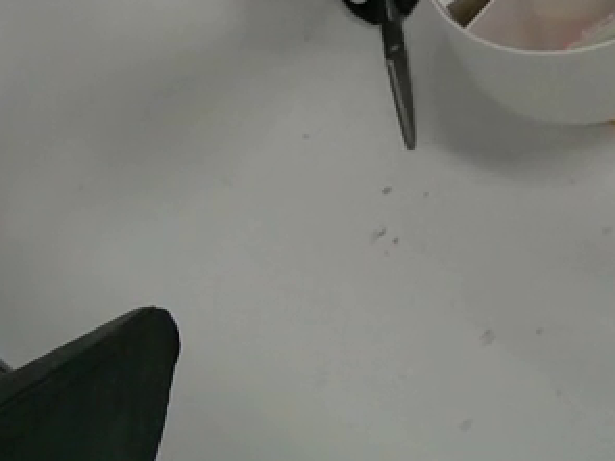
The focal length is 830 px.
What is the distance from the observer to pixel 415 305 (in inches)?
17.54

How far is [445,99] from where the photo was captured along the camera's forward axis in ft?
1.594

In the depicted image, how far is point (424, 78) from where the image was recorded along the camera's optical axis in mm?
497

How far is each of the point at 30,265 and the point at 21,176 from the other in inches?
2.82

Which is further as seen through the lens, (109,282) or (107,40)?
(107,40)

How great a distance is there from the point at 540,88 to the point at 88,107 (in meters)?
0.340

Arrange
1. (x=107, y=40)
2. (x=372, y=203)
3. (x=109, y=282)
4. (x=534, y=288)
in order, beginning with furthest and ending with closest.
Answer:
(x=107, y=40) > (x=109, y=282) > (x=372, y=203) > (x=534, y=288)

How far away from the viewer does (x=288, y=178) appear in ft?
1.676

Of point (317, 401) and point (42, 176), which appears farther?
point (42, 176)

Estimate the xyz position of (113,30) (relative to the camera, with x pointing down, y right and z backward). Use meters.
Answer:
(-0.146, -0.139, -0.624)

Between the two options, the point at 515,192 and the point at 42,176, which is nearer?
the point at 515,192

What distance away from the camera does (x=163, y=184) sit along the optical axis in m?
0.550

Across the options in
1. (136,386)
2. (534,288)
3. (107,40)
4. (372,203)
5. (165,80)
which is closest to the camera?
(136,386)

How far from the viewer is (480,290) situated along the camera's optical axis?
43.3cm

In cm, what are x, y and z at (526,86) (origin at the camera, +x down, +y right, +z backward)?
(-7.1, 10.8, -39.4)

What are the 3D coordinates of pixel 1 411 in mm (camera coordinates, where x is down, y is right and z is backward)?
(21, -35, -100)

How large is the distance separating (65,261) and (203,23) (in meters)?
0.186

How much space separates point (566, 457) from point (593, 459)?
13 mm

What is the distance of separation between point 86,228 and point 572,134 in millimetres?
317

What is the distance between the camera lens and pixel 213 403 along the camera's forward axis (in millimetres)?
475

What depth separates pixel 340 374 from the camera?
449mm

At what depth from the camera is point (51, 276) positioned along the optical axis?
56.0 cm

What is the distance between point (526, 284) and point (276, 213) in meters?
0.161
